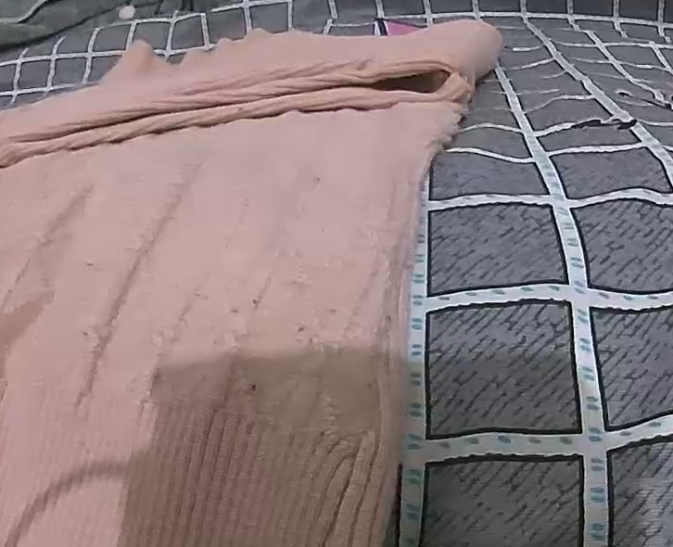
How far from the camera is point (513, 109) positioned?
10.42 inches

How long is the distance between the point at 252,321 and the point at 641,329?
9.7 centimetres

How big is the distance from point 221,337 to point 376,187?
67 mm

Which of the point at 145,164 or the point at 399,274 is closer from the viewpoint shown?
the point at 399,274

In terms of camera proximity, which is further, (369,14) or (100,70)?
(100,70)

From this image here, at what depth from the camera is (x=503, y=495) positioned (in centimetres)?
10.8

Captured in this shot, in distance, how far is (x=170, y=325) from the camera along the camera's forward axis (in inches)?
5.81

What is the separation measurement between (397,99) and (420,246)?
0.12 m

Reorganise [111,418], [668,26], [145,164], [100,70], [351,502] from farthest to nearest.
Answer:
[100,70]
[668,26]
[145,164]
[111,418]
[351,502]

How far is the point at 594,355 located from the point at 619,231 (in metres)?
0.04

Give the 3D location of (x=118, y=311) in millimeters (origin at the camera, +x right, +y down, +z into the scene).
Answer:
(-62, 9, 156)

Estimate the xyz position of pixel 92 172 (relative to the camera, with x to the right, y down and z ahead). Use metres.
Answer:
(-0.106, -0.050, 0.239)

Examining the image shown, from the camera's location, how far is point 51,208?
210 mm

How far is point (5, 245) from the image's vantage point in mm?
195

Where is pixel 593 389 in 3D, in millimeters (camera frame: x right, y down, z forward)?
(59, 23, 119)

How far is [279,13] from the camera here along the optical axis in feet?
1.69

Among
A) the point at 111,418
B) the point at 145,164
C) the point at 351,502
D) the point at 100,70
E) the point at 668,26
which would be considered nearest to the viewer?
the point at 351,502

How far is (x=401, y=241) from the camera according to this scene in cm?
15.6

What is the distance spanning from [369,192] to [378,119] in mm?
74

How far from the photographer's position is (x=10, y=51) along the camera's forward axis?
562mm

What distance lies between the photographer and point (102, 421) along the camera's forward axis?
0.13 meters

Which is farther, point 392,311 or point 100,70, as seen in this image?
point 100,70
